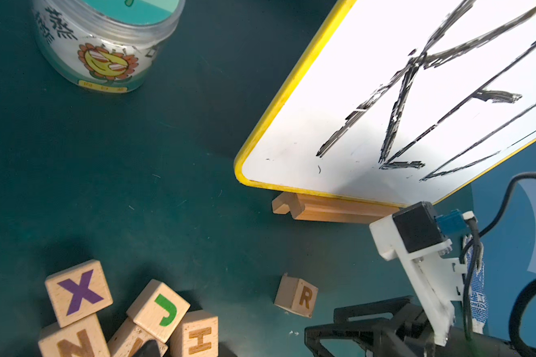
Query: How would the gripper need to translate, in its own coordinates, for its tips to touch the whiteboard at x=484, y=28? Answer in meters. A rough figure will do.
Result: right: 0.13, up: 0.09, forward: 0.13
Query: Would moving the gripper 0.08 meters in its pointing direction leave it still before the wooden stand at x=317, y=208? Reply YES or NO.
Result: YES
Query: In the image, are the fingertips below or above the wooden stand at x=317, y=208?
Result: below
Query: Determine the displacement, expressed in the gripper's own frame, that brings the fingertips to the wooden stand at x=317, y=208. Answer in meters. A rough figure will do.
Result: right: 0.05, down: 0.05, forward: 0.16
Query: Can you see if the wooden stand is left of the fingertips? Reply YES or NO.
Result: NO
